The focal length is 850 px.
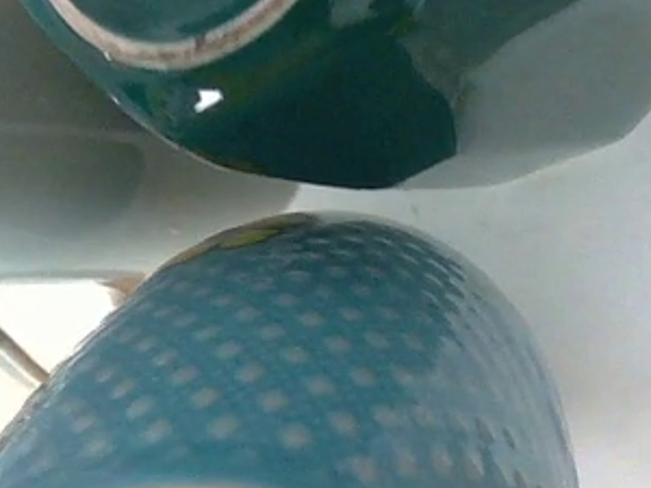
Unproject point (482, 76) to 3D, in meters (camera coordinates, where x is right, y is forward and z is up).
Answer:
(0.018, 0.102, 0.020)

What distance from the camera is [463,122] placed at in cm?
10.8

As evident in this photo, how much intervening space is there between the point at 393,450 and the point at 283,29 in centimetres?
4.2

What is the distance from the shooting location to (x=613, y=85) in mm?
141

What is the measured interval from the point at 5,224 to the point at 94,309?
0.110m

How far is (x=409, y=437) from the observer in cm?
7.7

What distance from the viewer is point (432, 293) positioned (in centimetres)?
10.6

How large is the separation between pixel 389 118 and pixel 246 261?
26 mm

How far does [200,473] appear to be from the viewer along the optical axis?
0.066m

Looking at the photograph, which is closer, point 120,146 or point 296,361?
point 296,361

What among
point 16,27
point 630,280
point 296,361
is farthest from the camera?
point 630,280

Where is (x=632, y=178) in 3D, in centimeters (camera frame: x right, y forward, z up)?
(6.1, 17.8, 1.3)

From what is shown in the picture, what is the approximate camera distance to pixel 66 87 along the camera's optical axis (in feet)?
0.470

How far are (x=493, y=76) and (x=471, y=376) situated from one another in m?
0.036

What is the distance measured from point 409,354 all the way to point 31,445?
0.039m

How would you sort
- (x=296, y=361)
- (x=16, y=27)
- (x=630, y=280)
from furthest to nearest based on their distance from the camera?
(x=630, y=280) → (x=16, y=27) → (x=296, y=361)

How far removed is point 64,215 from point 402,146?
0.237 feet

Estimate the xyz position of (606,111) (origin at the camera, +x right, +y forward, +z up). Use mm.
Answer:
(47, 151, 23)

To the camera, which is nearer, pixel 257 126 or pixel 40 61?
pixel 257 126

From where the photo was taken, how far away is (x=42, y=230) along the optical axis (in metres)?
0.150

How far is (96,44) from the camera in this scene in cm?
9.6

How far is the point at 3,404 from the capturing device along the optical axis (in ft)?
0.899
